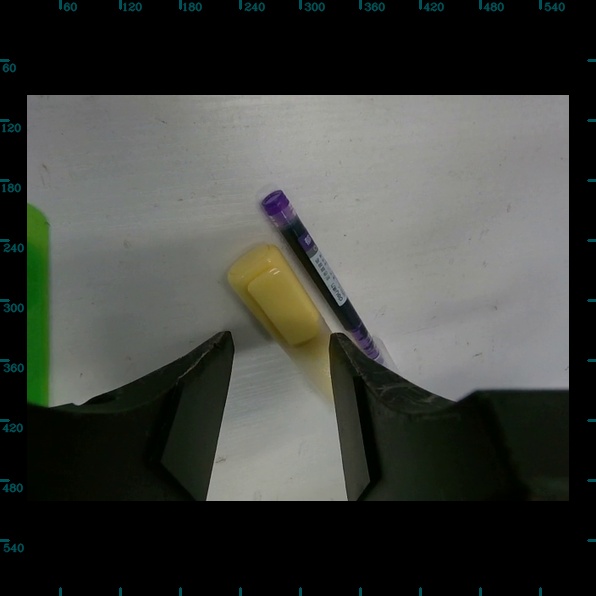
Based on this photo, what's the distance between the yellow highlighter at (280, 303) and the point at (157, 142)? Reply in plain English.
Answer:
The vector from the yellow highlighter at (280, 303) to the point at (157, 142) has a length of 2.8 inches.
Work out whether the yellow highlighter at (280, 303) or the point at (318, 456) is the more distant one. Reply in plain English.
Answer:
Between the yellow highlighter at (280, 303) and the point at (318, 456), the one lying at greater depth is the point at (318, 456).
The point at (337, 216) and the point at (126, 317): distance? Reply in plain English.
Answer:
As the crow flies, the point at (337, 216) to the point at (126, 317) is 3.8 inches.
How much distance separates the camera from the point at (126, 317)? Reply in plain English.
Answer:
The range from the camera to the point at (126, 317) is 5.1 inches.
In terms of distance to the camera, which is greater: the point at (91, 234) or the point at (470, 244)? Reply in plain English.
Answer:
Between the point at (91, 234) and the point at (470, 244), the more distant from the lens is the point at (470, 244).
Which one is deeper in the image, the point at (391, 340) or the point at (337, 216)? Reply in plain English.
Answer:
Checking the point at (337, 216) against the point at (391, 340), the farther from the camera turns out to be the point at (391, 340).
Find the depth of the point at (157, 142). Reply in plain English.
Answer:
The distance from the camera to the point at (157, 142) comes out to 4.2 inches.
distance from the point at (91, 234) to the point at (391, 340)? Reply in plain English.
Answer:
The vector from the point at (91, 234) to the point at (391, 340) has a length of 6.1 inches.
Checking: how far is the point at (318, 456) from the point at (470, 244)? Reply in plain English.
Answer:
Taking depth into account, the point at (318, 456) and the point at (470, 244) are 6.3 inches apart.
